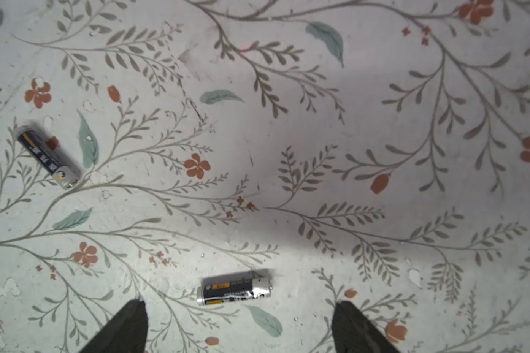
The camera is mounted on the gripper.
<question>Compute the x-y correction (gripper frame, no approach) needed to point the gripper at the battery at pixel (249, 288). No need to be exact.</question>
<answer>right by 1 centimetre, down by 3 centimetres</answer>
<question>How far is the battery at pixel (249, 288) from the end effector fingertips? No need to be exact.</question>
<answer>5 centimetres</answer>
